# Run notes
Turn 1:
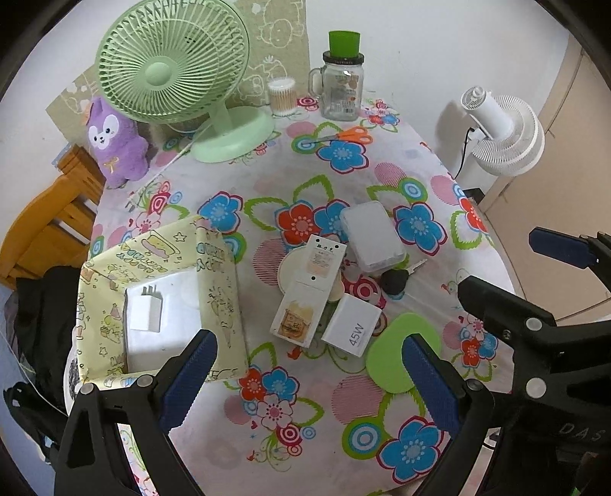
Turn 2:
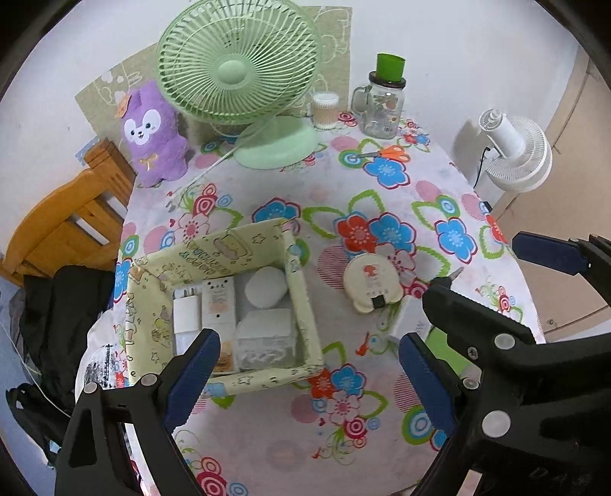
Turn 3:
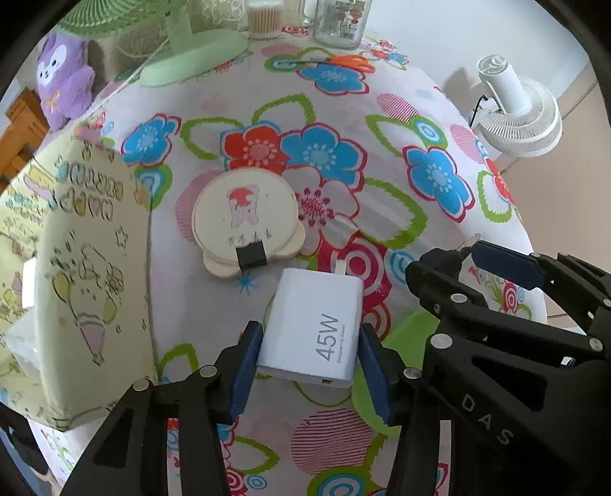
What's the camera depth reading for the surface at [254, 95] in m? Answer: It's 0.193 meters away.
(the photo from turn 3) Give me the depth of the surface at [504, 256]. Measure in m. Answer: The camera is 0.106 meters from the surface at [504, 256].
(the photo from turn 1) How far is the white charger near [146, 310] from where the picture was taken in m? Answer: About 0.242 meters.
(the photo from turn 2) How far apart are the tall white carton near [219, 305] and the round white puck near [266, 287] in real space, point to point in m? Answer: I'd say 0.064 meters.
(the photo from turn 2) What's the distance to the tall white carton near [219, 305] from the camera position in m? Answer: The tall white carton near [219, 305] sits about 0.270 meters away.
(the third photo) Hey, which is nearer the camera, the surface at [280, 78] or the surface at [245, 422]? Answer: The surface at [245, 422] sits closer.
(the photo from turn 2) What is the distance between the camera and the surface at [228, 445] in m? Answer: About 0.221 meters.
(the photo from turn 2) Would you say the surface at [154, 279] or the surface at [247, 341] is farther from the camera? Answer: The farther one is the surface at [154, 279].
